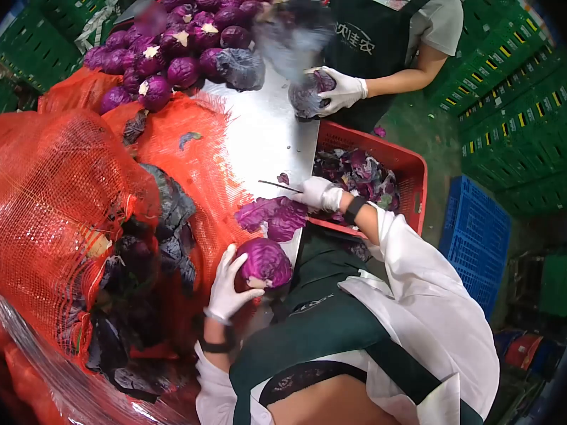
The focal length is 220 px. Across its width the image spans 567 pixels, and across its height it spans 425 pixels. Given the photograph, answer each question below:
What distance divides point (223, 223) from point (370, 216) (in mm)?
350

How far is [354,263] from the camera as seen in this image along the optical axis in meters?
0.547

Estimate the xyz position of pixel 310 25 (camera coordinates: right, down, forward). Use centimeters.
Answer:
(6.0, -39.6, 33.1)

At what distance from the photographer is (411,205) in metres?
0.874

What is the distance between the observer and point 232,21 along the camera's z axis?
54.4 centimetres

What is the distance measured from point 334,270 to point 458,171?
1.671m

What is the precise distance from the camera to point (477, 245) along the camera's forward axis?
3.908 ft

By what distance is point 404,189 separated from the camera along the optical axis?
3.145 feet

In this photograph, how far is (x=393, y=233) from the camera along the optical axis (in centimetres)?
34.0

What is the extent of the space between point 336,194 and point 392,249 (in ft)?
0.484

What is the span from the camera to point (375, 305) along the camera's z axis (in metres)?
0.259

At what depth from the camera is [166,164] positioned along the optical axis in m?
0.551

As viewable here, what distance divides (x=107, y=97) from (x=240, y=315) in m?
0.803

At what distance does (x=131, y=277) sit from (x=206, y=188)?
0.336 m

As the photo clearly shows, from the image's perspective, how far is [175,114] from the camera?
583 millimetres

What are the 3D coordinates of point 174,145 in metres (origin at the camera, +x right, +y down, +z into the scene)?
(-0.333, -0.206, 0.585)

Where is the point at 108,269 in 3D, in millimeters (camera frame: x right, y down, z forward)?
(-213, 70, 195)

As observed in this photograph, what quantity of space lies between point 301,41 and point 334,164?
638 mm
